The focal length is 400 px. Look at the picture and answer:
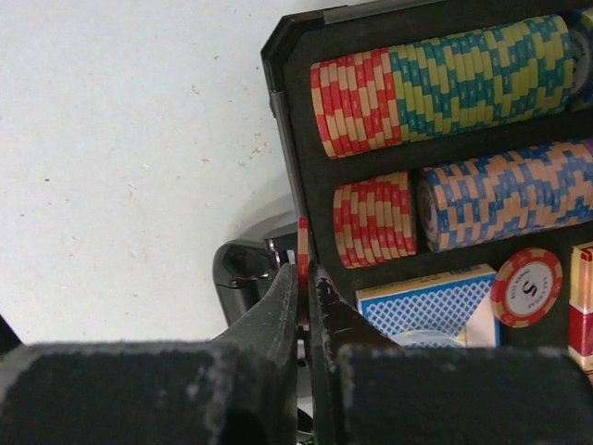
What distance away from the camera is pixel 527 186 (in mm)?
159

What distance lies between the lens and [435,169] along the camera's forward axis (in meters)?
0.169

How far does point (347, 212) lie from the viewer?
16.6 centimetres

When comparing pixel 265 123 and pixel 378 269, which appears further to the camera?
pixel 265 123

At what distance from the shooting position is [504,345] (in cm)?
20.1

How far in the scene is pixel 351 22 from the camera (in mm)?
154

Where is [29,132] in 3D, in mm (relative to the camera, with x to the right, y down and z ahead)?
(-142, -48, 213)

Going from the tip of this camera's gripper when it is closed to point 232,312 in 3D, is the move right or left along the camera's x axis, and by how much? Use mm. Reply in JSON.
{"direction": "left", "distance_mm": 40}

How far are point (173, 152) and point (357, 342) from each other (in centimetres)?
17.4

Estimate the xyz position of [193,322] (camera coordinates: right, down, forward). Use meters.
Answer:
(-0.065, 0.063, 0.254)

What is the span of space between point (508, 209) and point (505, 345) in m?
0.082

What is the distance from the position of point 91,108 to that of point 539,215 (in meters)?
0.221

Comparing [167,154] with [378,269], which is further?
[167,154]

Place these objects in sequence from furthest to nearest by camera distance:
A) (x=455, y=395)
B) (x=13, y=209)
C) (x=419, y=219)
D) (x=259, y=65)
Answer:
(x=13, y=209)
(x=259, y=65)
(x=419, y=219)
(x=455, y=395)

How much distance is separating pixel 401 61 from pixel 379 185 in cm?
4.9

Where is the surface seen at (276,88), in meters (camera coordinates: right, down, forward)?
(-0.008, -0.054, 0.160)

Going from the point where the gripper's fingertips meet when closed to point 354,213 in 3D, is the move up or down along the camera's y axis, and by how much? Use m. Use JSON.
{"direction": "up", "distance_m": 0.021}

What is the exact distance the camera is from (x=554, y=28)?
14.6cm

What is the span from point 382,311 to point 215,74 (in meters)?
0.145

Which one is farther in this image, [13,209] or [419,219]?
[13,209]

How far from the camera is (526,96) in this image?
0.492 ft

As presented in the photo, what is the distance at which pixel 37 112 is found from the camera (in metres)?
0.210

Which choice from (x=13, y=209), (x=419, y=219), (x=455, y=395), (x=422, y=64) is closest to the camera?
(x=455, y=395)

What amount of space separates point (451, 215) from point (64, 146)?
0.655 feet

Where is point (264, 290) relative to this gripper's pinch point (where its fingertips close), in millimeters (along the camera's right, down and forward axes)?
(-21, 21, 76)

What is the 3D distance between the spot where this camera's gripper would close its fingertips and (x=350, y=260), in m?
0.030

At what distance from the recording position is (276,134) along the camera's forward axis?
21.7 cm
